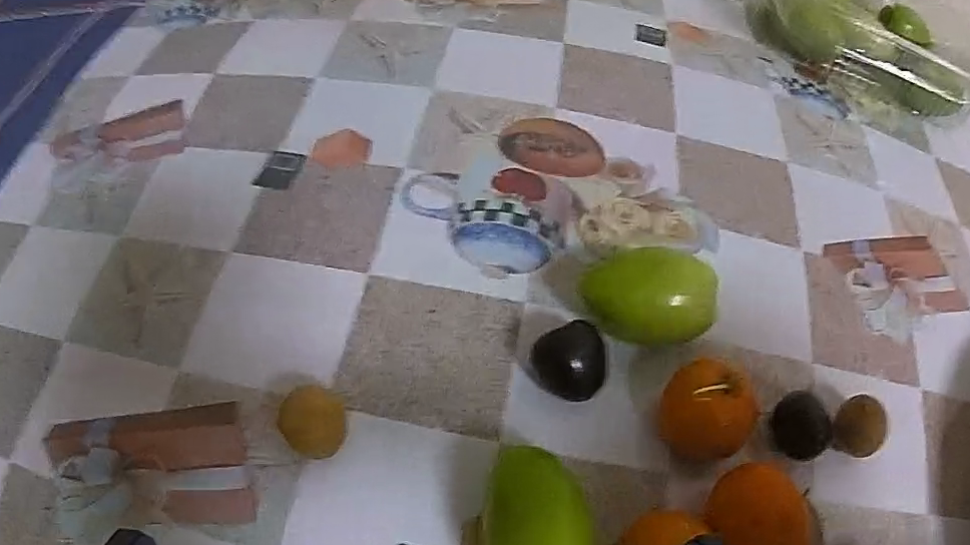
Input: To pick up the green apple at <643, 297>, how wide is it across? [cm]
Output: 3.6 cm
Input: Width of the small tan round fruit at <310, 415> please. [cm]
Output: 2.4 cm
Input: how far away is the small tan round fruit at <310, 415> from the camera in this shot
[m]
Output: 0.206 m
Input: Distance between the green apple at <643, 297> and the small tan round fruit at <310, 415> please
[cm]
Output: 12.5 cm
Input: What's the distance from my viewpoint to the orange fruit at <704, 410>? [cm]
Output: 19.0 cm
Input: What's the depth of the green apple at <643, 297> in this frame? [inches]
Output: 8.3 in
